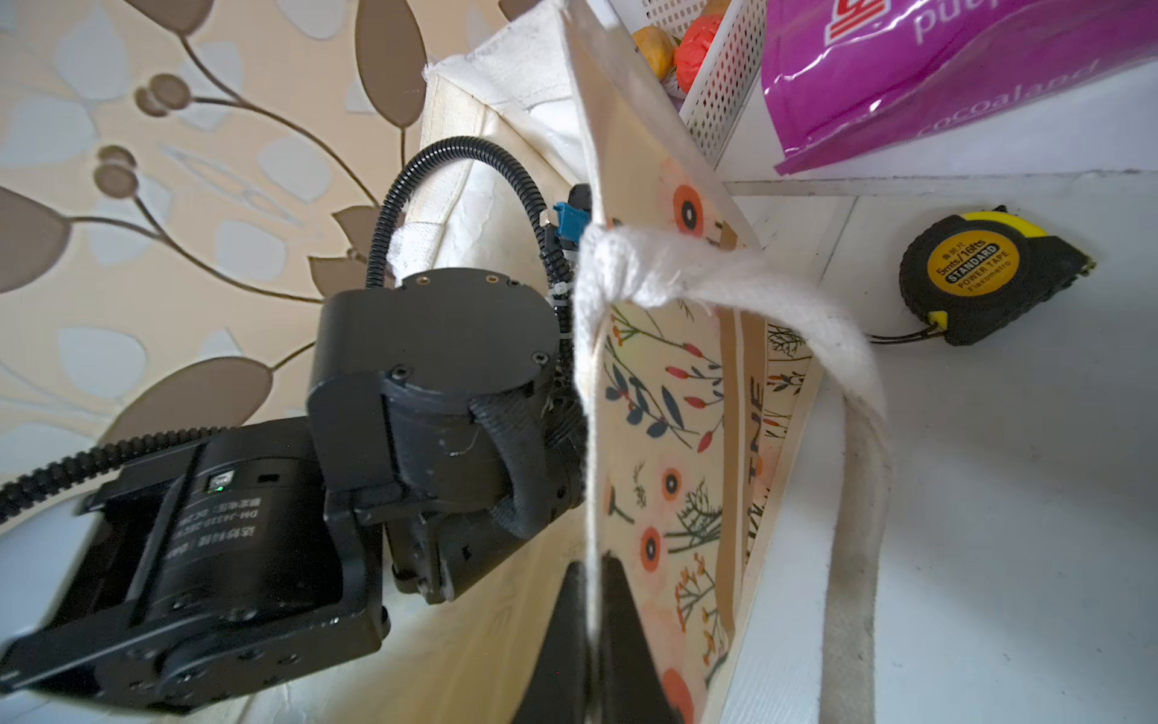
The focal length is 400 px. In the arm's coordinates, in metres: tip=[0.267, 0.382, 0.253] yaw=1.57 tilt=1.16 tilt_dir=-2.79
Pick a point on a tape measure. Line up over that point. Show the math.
Tape measure: at (977, 276)
Spot straight below the gripper: (828, 607)
Offset right in the picture ≈ 0.137 m
Offset up in the picture ≈ 0.155 m
Picture right, in the arm's axes = (cos(yaw), sin(yaw)) = (cos(1.57), sin(1.57)) = (0.001, 1.000)
Picture up, in the arm's axes = (-sin(yaw), cos(yaw)) = (-1.000, 0.001)
Move = offset right · picture right + offset up · picture up = 0.137 · (0.001, 1.000) + 0.155 · (-1.000, 0.001) = (-0.155, 0.137) m
New position = tip + move = (0.267, 0.382) + (-0.155, 0.137) = (0.112, 0.519) m
Length of the move = √((-0.155)² + 0.137²) = 0.207 m
Lined up before moving (within 0.02 m)? 0.207 ≥ 0.02, so no
